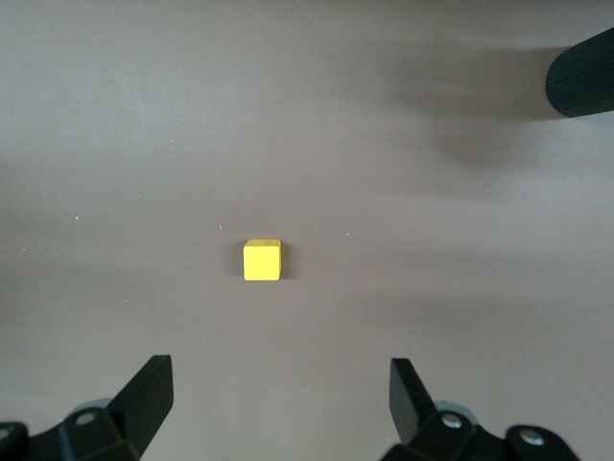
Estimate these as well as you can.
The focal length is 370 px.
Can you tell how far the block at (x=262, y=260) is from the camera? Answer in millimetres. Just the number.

520

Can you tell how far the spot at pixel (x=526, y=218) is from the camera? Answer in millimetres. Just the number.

552

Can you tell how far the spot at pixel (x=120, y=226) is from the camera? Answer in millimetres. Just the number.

566

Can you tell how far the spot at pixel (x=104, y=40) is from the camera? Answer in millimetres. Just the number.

516

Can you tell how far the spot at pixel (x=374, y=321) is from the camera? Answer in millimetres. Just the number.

587

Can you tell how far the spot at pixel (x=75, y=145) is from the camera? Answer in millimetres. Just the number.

544

